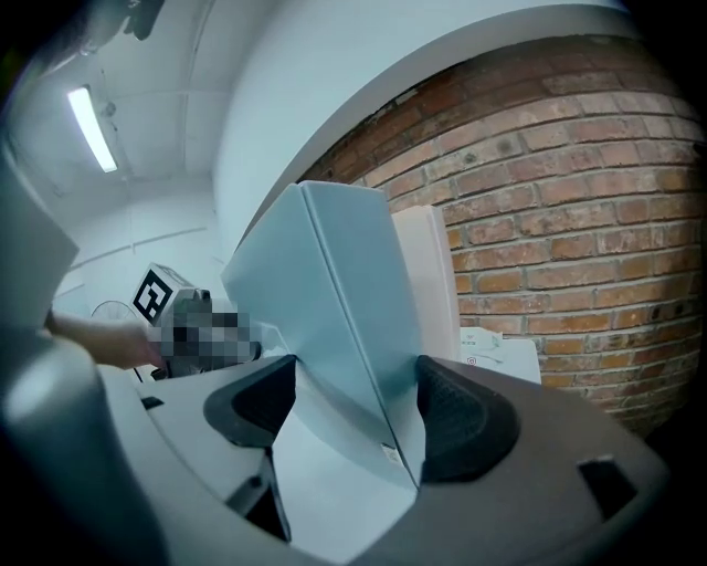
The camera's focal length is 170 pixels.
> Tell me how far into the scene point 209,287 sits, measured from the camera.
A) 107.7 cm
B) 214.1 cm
B
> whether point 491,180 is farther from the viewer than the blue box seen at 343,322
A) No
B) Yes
B
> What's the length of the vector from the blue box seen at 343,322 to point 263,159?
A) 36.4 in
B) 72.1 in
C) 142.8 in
A
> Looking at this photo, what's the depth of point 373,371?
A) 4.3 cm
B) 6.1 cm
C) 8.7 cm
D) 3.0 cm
B
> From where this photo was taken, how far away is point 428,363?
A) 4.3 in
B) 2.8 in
B
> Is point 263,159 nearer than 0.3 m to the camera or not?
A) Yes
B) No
B
